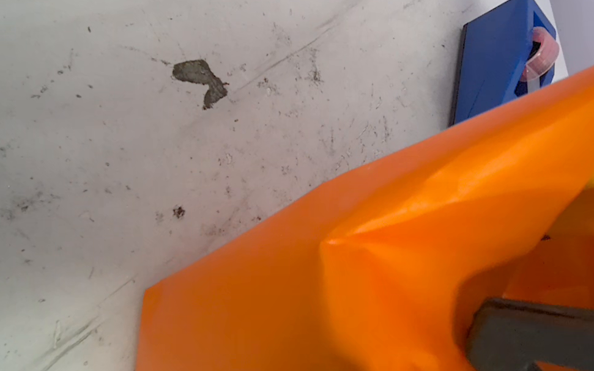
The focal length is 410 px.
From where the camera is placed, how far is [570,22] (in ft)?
2.09

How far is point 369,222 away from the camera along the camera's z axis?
0.10 metres

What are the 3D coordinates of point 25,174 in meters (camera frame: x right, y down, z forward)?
(-0.115, -0.004, 0.176)

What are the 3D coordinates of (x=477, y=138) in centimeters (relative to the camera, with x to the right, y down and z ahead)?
(4.6, -1.1, 10.6)

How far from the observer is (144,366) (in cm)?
17.5

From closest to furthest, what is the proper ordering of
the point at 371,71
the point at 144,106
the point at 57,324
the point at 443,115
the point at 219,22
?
the point at 57,324 < the point at 144,106 < the point at 219,22 < the point at 371,71 < the point at 443,115

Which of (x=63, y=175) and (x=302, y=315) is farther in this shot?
(x=63, y=175)

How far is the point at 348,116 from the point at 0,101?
207 millimetres

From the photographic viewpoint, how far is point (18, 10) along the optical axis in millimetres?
188

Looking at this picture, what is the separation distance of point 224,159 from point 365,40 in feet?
0.55

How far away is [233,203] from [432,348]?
143 mm

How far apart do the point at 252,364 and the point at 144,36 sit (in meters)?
0.17

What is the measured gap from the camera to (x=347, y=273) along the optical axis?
0.10m

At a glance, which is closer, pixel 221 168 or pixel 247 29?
pixel 221 168

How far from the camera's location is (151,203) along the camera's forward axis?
205 mm

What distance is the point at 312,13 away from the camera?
302 millimetres

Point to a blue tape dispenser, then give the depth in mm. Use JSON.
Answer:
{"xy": [498, 60], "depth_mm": 369}

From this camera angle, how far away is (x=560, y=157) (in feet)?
0.35
